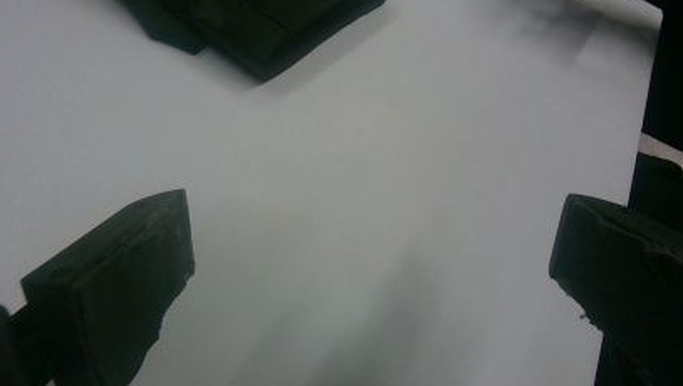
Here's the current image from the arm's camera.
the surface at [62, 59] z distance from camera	0.188 m
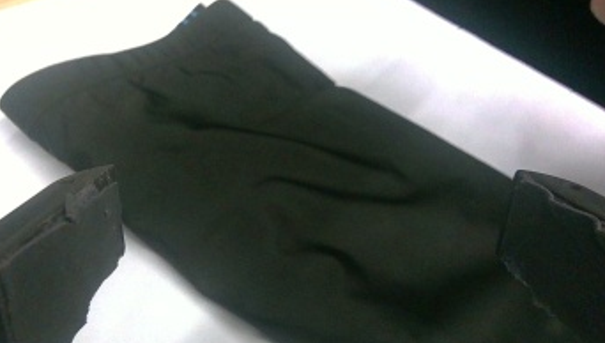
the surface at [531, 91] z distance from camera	0.372 m
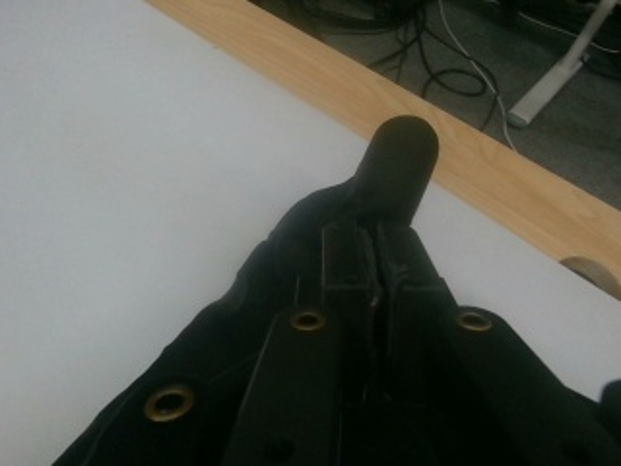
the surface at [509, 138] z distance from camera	1.239 m
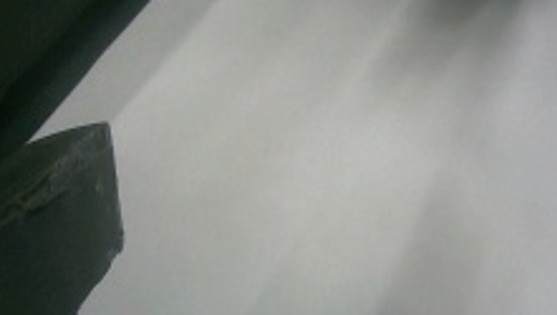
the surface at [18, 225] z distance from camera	0.068 m
